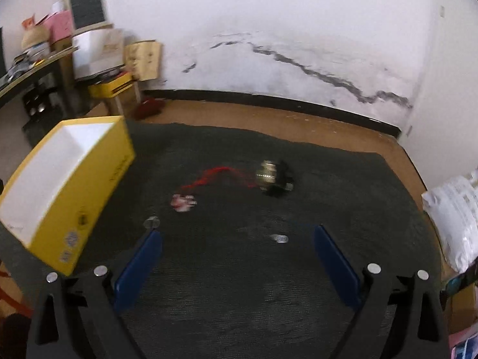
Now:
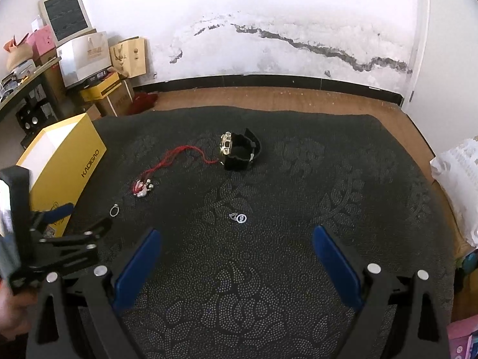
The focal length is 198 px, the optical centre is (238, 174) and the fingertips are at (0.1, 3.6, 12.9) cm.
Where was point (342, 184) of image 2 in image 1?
[358, 213]
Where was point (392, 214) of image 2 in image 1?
[393, 240]
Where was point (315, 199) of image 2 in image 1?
[338, 225]
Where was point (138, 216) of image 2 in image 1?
[180, 230]
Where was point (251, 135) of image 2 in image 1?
[285, 165]
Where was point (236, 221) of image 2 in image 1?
[279, 241]
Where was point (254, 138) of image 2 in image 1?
[289, 169]
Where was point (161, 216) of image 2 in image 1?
[206, 232]
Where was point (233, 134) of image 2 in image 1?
[275, 164]
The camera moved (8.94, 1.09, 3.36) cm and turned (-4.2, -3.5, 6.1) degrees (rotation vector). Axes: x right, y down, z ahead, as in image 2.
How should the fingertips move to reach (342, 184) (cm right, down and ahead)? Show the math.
Same point in image 1: (358, 213)
Lens distortion: too large to triangulate
Depth ≈ 27.8 cm
Right of the camera ≈ 16.2 cm
Down from the camera ≈ 1.4 cm
Offset = (right, down, depth) - fingertips = (16.2, 1.4, 27.8) - (0.1, 3.6, 12.9) = (16.1, -2.2, 14.9) cm
Between the fingers? no
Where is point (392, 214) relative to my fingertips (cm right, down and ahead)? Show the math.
Same point in image 1: (393, 240)
Lens distortion: too large to triangulate
Depth ≈ 23.0 cm
Right of the camera ≈ 23.5 cm
Down from the camera ≈ 6.0 cm
Offset = (right, down, depth) - fingertips = (23.5, 6.0, 23.0) - (0.1, 3.6, 12.9) = (23.4, 2.4, 10.1) cm
Between the fingers? no
